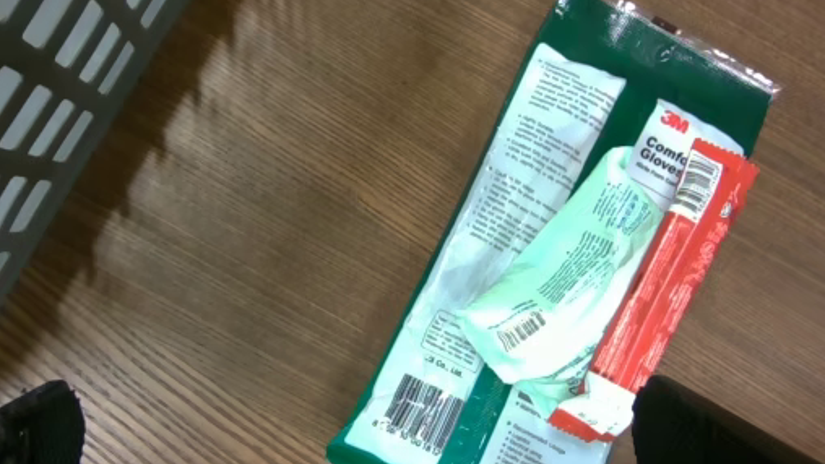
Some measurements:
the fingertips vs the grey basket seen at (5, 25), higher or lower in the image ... Lower.
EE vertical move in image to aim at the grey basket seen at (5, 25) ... Up.
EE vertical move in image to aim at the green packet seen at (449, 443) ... Down.
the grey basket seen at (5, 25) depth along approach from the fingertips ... 10.8 centimeters.
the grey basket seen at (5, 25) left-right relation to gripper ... Left.
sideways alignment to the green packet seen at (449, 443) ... 4.6 centimeters to the right.
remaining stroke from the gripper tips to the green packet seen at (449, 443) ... 12.2 centimeters.
